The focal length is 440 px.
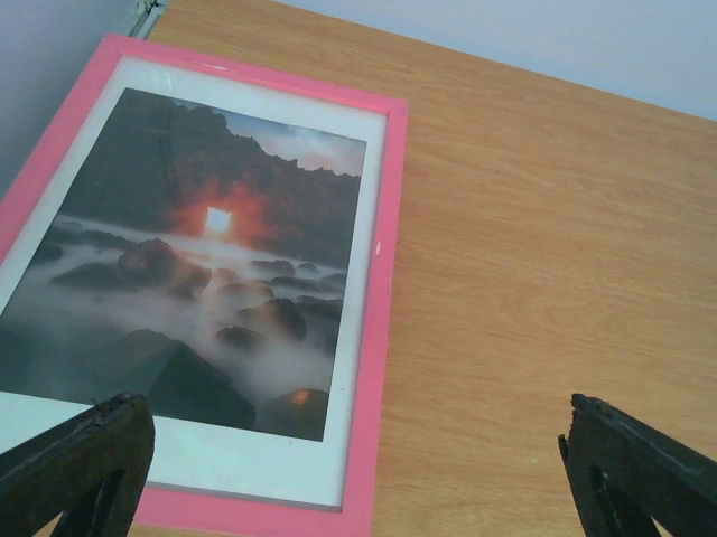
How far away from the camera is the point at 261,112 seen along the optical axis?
464 mm

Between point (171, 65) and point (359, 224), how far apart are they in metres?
0.272

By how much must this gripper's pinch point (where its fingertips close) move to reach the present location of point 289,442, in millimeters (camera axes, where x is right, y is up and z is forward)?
(-49, -98, 230)

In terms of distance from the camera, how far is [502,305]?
1.373 feet

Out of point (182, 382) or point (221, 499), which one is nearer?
point (221, 499)

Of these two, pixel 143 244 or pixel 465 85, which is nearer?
pixel 143 244

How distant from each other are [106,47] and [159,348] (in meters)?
0.340

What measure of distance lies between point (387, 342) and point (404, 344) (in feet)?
0.076

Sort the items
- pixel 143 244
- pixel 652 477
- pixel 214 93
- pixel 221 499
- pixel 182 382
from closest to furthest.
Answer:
pixel 652 477 → pixel 221 499 → pixel 182 382 → pixel 143 244 → pixel 214 93

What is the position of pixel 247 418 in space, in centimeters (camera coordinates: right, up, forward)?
(-8.1, -11.5, 32.6)

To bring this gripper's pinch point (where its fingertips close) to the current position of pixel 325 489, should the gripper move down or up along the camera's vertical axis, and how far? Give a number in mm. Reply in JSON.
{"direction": "down", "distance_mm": 128}

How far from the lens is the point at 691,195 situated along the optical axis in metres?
0.539

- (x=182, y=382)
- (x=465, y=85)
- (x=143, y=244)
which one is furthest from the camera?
(x=465, y=85)

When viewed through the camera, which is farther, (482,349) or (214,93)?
(214,93)

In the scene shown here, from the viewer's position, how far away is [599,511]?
8.0cm

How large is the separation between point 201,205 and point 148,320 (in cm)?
11.6

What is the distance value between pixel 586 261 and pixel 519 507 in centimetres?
25.7

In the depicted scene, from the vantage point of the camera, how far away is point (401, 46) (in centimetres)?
56.7

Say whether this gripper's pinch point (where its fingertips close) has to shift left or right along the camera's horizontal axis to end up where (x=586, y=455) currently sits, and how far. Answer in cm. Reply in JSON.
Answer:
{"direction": "right", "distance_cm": 4.4}

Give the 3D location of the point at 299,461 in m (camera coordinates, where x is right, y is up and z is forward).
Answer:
(-0.041, -0.144, 0.320)

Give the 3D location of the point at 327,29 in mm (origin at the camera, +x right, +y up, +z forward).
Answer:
(-35, 301, 557)

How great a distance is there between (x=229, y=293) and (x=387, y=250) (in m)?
0.147

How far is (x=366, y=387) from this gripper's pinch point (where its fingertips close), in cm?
26.4

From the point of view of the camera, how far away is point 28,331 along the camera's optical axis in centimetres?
32.3

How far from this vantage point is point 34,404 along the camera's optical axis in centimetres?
30.2

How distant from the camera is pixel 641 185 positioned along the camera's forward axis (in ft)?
1.740

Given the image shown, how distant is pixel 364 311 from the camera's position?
0.382 meters
